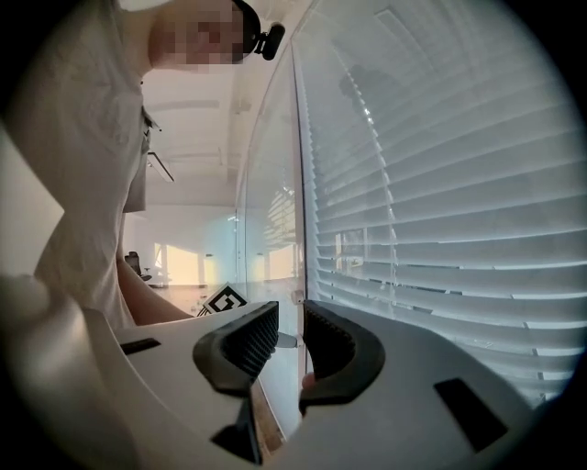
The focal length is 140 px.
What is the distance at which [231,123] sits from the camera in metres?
2.010

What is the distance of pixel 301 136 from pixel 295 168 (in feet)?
0.270

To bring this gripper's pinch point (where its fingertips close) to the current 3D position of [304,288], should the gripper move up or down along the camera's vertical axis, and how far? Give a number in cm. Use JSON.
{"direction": "down", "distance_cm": 5.5}

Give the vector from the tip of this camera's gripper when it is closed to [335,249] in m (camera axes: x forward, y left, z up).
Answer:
(0.101, -0.074, 0.029)

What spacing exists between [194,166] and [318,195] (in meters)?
4.327

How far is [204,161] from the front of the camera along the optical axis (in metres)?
3.000

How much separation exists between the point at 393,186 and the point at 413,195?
0.025 m

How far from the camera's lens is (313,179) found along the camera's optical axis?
0.838 feet

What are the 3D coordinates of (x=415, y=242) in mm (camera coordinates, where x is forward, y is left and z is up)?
(104, -115, -9)

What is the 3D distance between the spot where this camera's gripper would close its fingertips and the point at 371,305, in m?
0.122

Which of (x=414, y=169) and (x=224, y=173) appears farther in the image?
(x=224, y=173)

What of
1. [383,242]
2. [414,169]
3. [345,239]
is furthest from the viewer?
[345,239]

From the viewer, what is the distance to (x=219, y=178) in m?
3.987

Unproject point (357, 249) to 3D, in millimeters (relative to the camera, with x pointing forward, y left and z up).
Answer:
(169, -85, -21)

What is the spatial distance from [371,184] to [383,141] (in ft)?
0.177

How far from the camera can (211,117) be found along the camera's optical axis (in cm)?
180.9

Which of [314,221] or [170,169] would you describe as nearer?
[314,221]

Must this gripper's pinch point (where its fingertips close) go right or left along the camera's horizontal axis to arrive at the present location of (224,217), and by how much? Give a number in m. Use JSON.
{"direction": "left", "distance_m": 2.102}

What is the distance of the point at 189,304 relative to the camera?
3.394 m

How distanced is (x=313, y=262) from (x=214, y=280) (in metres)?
4.582

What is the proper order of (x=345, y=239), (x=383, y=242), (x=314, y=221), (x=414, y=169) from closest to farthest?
(x=414, y=169), (x=383, y=242), (x=345, y=239), (x=314, y=221)

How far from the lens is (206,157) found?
9.447 feet

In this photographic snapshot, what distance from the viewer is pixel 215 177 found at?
12.654ft

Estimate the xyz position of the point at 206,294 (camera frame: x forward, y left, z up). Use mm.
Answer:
(3730, 2646, -1898)

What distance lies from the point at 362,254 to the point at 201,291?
4872mm

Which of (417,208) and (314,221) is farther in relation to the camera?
(314,221)

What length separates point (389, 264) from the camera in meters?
0.130
